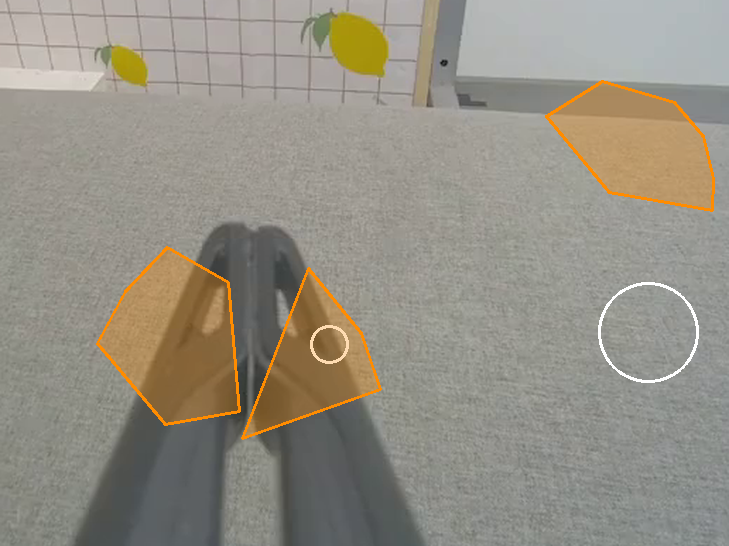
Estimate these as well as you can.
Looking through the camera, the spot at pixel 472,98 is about 117 cm away.
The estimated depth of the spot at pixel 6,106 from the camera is 43 cm.
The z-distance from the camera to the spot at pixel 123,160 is 39 cm.
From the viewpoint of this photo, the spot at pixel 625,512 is 25 cm away.
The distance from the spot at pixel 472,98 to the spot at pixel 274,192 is 86 cm.
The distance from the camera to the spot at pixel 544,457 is 26 cm.
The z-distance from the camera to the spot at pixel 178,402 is 8 cm.
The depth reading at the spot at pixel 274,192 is 37 cm.
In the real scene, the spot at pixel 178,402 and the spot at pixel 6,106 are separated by 44 cm, point to point.
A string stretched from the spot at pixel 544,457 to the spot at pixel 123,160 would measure 26 cm.
